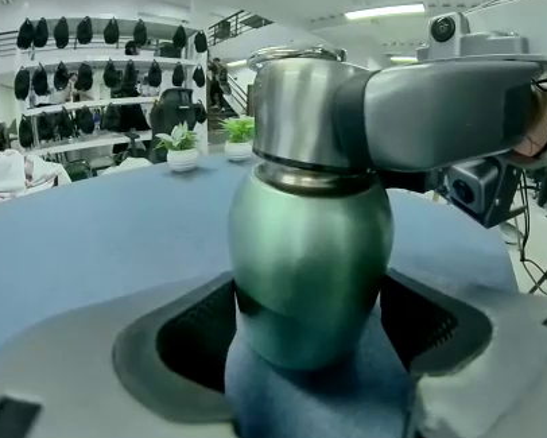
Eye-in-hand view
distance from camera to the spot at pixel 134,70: 1.46 m.
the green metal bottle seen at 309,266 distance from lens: 0.08 m.
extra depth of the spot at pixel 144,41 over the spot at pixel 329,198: 1.29 m.
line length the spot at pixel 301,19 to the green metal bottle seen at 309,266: 4.67 m.
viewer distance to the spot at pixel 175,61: 1.69 m.
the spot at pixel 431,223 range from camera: 0.21 m.
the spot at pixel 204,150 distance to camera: 2.74 m.
